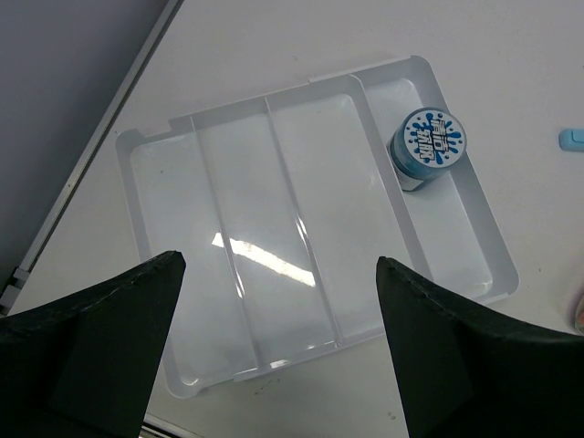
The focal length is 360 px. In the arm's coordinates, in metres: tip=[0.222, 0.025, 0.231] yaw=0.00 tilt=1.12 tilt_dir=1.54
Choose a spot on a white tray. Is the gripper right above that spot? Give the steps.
White tray: at (280, 203)
Spot straight below the gripper: (272, 290)
Gap right in the picture ≈ 0.008 m
Gap up in the picture ≈ 0.092 m
Picture right, in the arm's axes = (cos(yaw), sin(yaw)) = (cos(0.00), sin(0.00)) = (1.000, 0.000)
Picture up, in the arm's axes = (-sin(yaw), cos(yaw)) = (0.000, 1.000)
Move = gap right × picture right + gap up × picture up = 0.008 × (1.000, 0.000) + 0.092 × (0.000, 1.000) = (0.008, 0.092) m
New position = tip + move = (0.222, 0.025) + (0.008, 0.092) = (0.230, 0.117) m
Length of the move = √(0.008² + 0.092²) = 0.092 m
Lined up (within 0.02 m)? 0.092 ≥ 0.02, so no
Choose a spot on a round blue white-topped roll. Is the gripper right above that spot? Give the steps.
Round blue white-topped roll: at (429, 143)
Spot straight below the gripper: (272, 290)
Gap right in the picture ≈ 0.143 m
Gap up in the picture ≈ 0.131 m
Picture right, in the arm's axes = (cos(yaw), sin(yaw)) = (cos(0.00), sin(0.00)) = (1.000, 0.000)
Picture up, in the arm's axes = (-sin(yaw), cos(yaw)) = (0.000, 1.000)
Move = gap right × picture right + gap up × picture up = 0.143 × (1.000, 0.000) + 0.131 × (0.000, 1.000) = (0.143, 0.131) m
New position = tip + move = (0.222, 0.025) + (0.143, 0.131) = (0.365, 0.156) m
Length of the move = √(0.143² + 0.131²) = 0.194 m
Lined up (within 0.02 m)? 0.194 ≥ 0.02, so no
